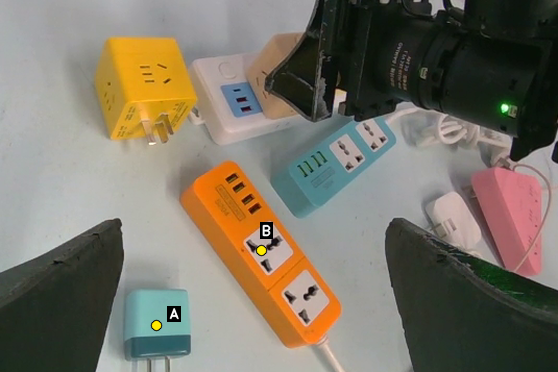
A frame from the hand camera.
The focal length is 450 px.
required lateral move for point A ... left
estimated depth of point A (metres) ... 0.30
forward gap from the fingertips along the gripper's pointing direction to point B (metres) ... 0.10
